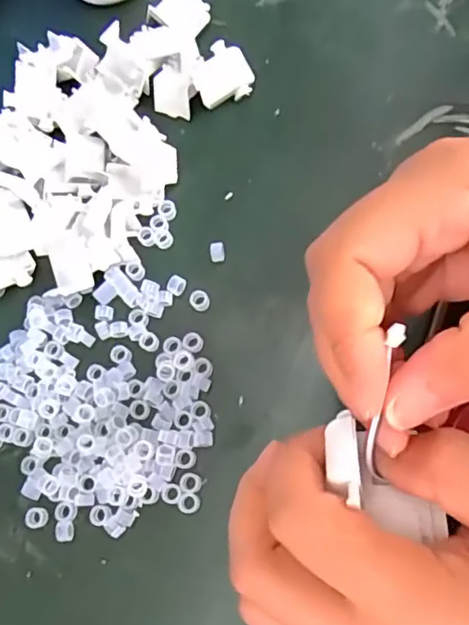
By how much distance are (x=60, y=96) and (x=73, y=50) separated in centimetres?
2.6

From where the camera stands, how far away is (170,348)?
27.6 cm

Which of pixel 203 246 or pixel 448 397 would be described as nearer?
pixel 448 397

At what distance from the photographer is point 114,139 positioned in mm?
310

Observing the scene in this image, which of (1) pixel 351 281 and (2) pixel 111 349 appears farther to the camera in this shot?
(2) pixel 111 349

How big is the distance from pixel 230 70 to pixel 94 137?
79 mm

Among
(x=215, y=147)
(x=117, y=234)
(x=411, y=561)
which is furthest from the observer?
(x=215, y=147)

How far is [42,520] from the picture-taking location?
0.858 ft

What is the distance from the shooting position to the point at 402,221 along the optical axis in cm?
15.9

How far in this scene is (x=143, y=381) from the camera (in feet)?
0.897

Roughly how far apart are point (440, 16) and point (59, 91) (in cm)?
20.4

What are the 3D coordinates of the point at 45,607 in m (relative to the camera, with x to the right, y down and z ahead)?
(-0.084, 0.131, 0.251)

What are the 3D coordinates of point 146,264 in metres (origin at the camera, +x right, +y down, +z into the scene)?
(-0.044, -0.023, 0.295)

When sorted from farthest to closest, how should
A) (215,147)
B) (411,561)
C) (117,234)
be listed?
(215,147) → (117,234) → (411,561)

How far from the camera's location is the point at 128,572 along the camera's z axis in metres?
0.250

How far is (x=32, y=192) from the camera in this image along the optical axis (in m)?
0.307

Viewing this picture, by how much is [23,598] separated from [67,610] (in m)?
0.022

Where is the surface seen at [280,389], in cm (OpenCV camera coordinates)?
(2.1, 3.6, 26.6)

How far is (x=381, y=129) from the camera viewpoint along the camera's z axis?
295 mm

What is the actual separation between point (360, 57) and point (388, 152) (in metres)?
0.061

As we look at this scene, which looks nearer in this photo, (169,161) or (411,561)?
(411,561)

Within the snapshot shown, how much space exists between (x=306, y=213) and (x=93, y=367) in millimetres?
128

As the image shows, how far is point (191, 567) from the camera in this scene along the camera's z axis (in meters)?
0.246
